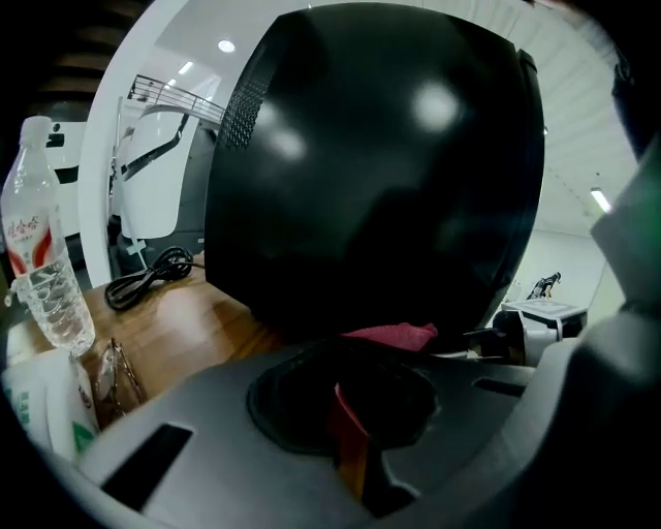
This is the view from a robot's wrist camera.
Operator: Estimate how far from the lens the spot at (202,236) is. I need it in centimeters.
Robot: Relative to the camera, the spot at (202,236) sits at a depth of 95.3 centimeters.
